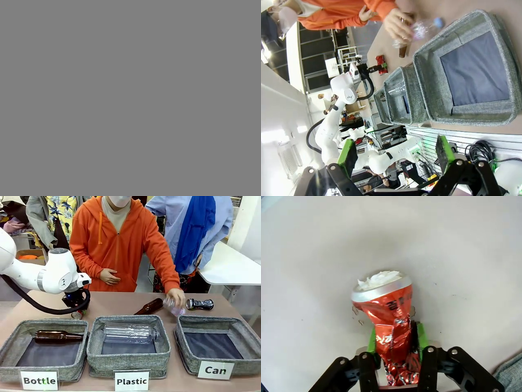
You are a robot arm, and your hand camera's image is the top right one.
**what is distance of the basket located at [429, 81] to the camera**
46.9cm

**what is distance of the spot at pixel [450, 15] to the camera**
36.1cm

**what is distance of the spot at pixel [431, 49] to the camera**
42.2cm

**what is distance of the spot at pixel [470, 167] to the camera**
8.8cm

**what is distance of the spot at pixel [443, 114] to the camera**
46.1cm

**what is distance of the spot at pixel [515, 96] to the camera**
19.8cm

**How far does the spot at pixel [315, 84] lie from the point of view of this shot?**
552.1cm

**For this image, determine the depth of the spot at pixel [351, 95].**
79.2cm

